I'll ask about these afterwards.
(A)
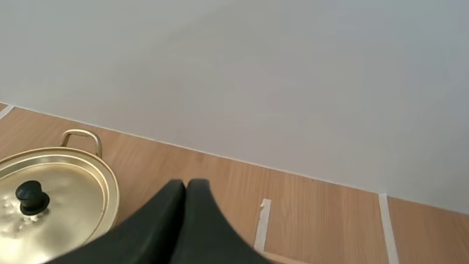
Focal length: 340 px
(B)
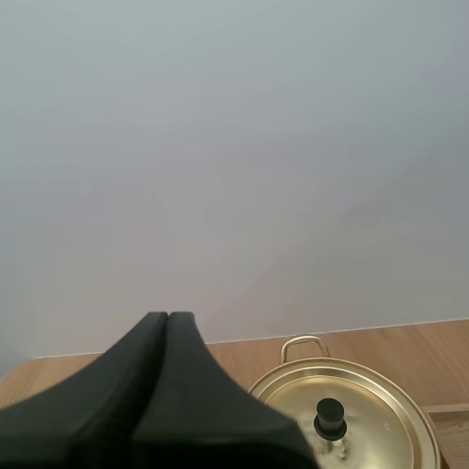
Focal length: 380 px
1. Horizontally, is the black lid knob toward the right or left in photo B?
Right
